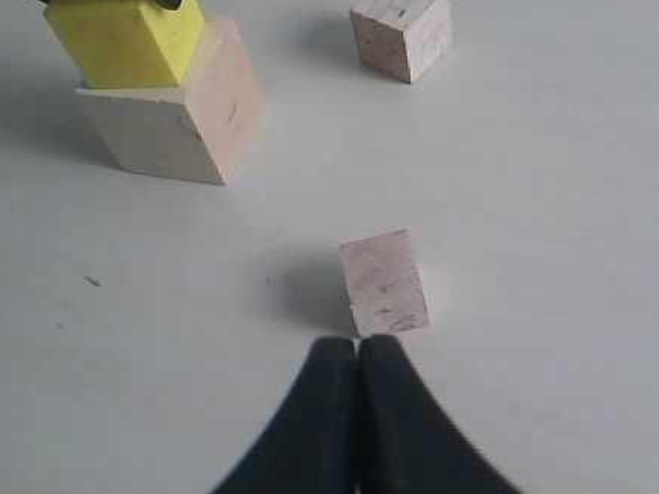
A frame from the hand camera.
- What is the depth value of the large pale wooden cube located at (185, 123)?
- Maybe 452 millimeters.
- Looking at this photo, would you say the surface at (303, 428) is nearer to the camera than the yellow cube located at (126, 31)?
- yes
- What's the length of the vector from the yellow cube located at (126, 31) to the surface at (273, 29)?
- Estimated: 191 millimeters.
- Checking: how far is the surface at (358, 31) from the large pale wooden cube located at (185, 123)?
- It's about 145 millimeters.
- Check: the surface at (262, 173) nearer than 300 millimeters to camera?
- no
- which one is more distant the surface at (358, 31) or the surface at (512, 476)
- It would be the surface at (358, 31).
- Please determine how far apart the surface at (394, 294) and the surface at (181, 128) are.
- Around 174 millimeters.
